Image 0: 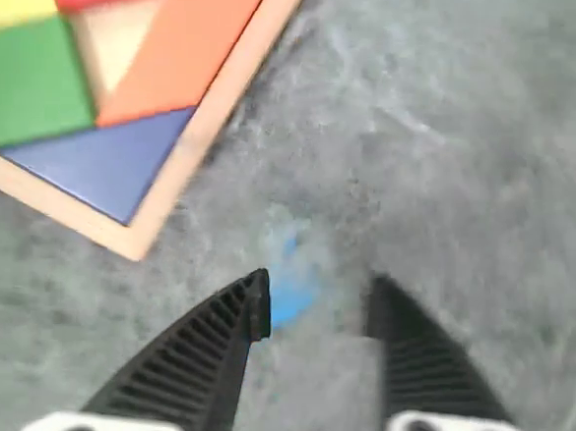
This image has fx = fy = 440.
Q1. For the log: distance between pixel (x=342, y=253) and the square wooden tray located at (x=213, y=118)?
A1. Approximately 7.0 centimeters

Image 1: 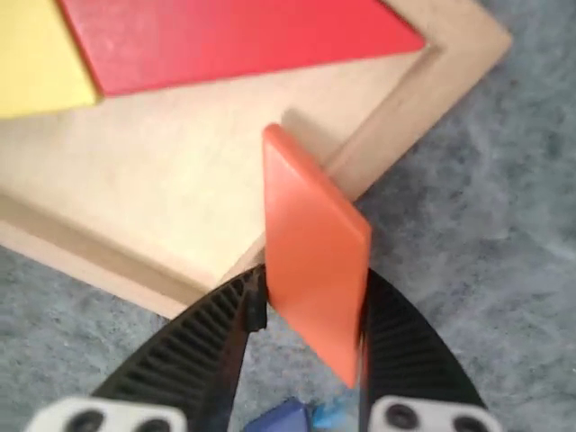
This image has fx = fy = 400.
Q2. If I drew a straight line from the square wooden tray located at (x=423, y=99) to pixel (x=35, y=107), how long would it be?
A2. Approximately 8.6 centimeters

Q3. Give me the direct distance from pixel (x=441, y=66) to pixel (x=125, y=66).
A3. Approximately 6.6 centimeters

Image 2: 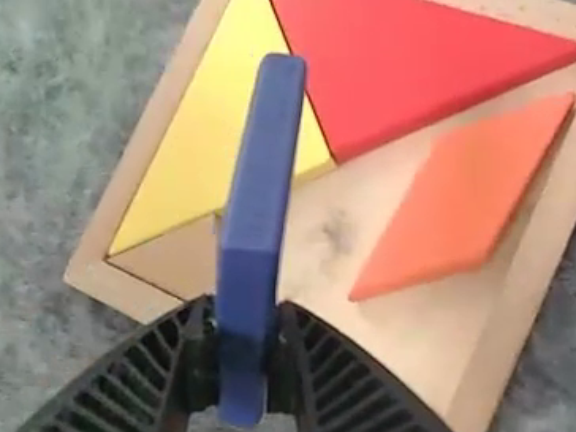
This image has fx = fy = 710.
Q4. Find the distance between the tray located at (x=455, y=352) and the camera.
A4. Approximately 17.7 centimeters

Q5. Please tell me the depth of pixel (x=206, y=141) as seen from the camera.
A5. Approximately 20.2 centimeters

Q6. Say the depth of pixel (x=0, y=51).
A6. Approximately 24.3 centimeters

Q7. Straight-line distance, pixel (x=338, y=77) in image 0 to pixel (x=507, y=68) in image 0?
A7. Approximately 6.5 centimeters

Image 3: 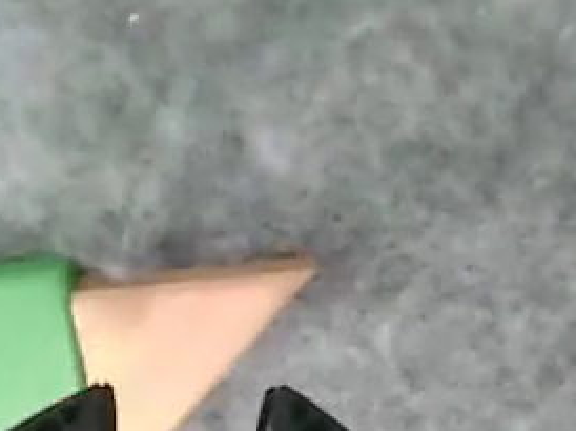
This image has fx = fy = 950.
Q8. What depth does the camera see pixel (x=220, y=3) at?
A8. Approximately 12.7 centimeters

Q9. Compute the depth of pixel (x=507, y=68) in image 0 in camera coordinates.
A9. Approximately 16.5 centimeters

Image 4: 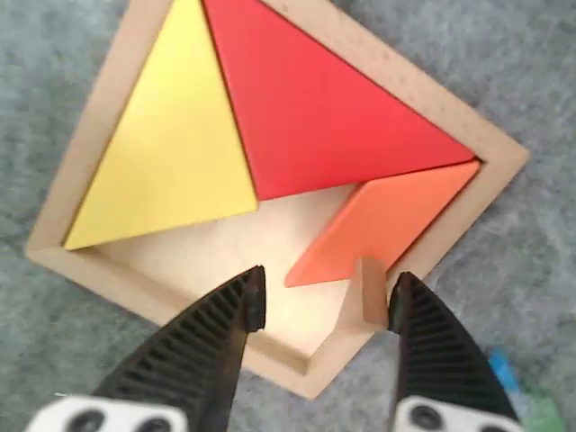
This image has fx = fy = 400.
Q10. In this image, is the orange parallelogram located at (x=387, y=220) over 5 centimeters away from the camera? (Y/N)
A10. Y

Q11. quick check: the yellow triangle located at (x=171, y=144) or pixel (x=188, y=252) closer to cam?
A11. The yellow triangle located at (x=171, y=144)

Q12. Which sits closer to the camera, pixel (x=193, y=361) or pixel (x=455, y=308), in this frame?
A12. Pixel (x=193, y=361)

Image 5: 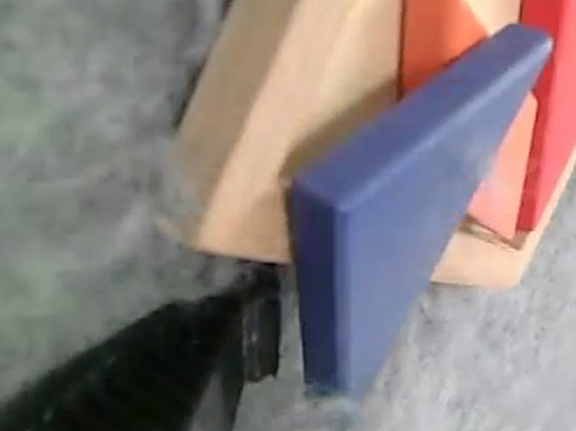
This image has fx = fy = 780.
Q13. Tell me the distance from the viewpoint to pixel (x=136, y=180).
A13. Approximately 8.8 centimeters

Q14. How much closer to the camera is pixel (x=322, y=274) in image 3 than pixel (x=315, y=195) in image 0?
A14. 2.9 centimeters

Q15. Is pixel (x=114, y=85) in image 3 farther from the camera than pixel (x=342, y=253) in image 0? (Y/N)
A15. N

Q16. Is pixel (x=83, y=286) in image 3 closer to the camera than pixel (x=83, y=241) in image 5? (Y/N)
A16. N

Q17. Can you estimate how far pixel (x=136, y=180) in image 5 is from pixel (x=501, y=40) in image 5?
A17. Approximately 5.8 centimeters

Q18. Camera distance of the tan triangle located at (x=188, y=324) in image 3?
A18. Approximately 13.4 centimeters

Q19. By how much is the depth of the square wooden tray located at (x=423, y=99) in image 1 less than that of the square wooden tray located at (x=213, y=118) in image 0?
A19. 6.6 centimeters

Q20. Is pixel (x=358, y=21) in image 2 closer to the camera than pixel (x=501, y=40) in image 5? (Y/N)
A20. N

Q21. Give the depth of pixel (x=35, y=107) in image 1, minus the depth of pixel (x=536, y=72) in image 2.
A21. -8.8 centimeters

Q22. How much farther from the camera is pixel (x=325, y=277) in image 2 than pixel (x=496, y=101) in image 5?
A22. 8.4 centimeters

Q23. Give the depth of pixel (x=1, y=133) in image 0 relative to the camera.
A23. Approximately 15.2 centimeters

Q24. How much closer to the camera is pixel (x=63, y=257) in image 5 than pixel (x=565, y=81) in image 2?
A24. 9.2 centimeters

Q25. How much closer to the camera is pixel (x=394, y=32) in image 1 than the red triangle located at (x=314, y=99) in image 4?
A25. 3.8 centimeters

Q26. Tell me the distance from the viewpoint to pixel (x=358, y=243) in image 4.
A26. Approximately 13.6 centimeters

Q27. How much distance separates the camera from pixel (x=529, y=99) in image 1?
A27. Approximately 9.4 centimeters

